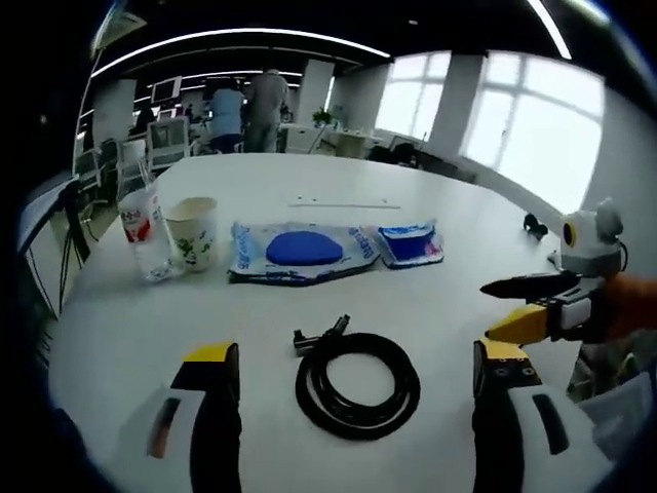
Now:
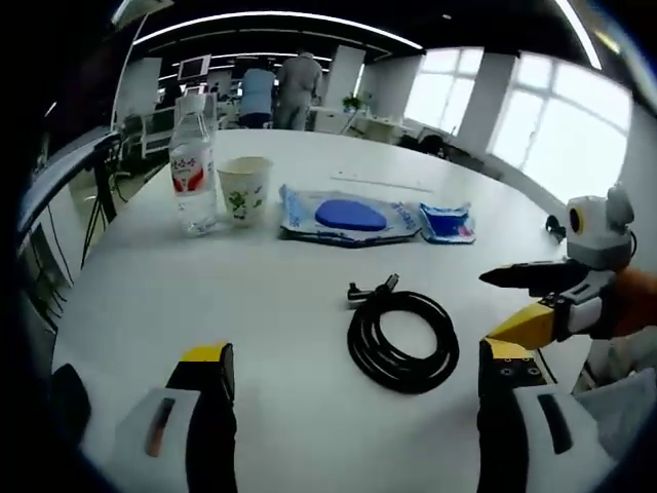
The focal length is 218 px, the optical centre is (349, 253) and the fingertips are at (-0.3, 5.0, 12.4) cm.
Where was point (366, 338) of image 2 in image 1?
[314, 388]
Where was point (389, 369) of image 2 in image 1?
[341, 418]
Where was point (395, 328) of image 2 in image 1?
[346, 374]
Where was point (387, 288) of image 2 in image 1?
[336, 332]
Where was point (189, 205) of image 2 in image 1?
[143, 254]
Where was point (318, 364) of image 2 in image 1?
[268, 415]
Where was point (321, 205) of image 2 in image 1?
[273, 241]
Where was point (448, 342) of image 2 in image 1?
[407, 382]
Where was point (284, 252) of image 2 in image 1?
[233, 297]
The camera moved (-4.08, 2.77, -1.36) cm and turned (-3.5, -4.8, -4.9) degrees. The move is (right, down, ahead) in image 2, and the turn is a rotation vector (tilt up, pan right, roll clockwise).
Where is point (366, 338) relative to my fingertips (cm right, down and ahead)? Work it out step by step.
Match in image 1: (314, 388)
Lens distortion: too large to triangulate
Depth ≈ 17.9 cm
Right of the camera ≈ 1.5 cm
Down from the camera ≈ 7.3 cm
From the fingertips = (right, down, depth) - fingertips = (1.5, 7.3, 17.9) - (-0.3, 5.0, 12.4) = (1.8, 2.3, 5.5) cm
Between the fingers? no
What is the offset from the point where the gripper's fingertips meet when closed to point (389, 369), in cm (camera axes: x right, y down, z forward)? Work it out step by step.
Match in image 1: (341, 418)
Lens distortion: too large to triangulate
Depth ≈ 16.1 cm
Right of the camera ≈ 3.4 cm
Down from the camera ≈ 9.6 cm
From the fingertips = (right, down, depth) - fingertips = (3.4, 9.6, 16.1) - (-0.3, 5.0, 12.4) = (3.7, 4.6, 3.7) cm
Between the fingers? no
